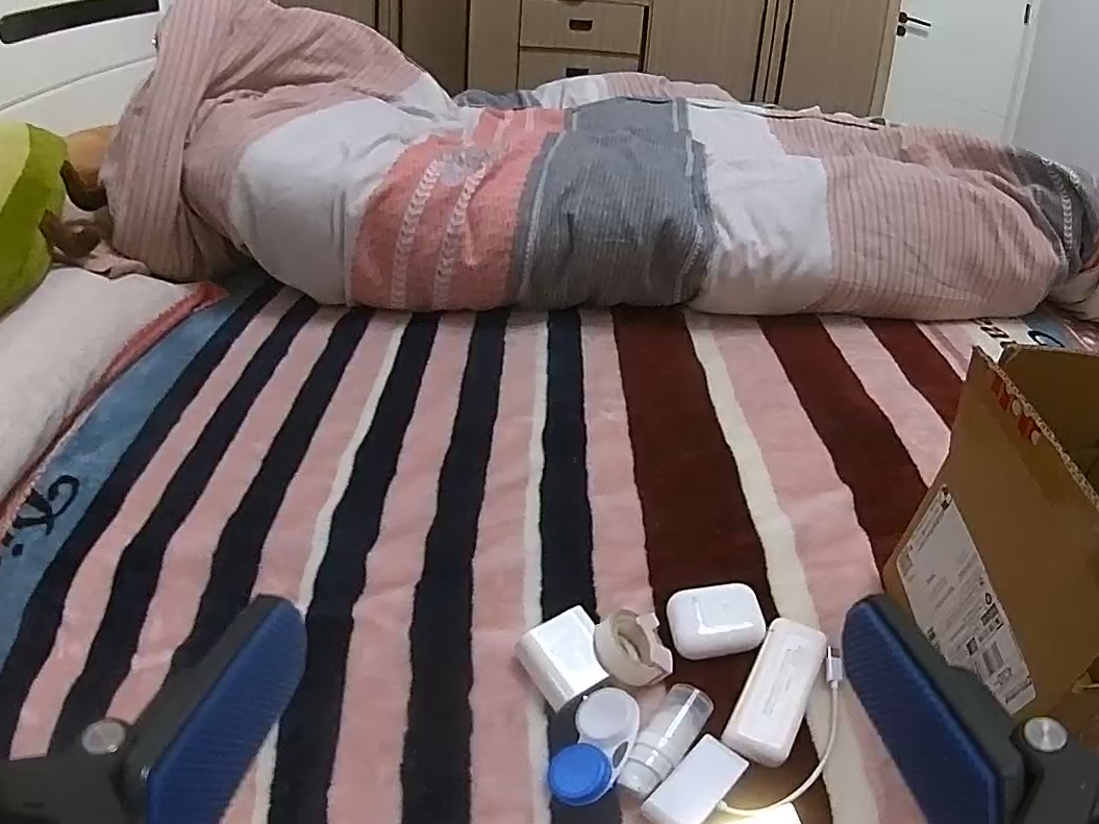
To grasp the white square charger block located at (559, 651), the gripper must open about 0.038m.
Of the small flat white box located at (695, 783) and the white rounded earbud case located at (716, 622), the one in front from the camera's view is the small flat white box.
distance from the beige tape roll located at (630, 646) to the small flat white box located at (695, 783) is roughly 0.080m
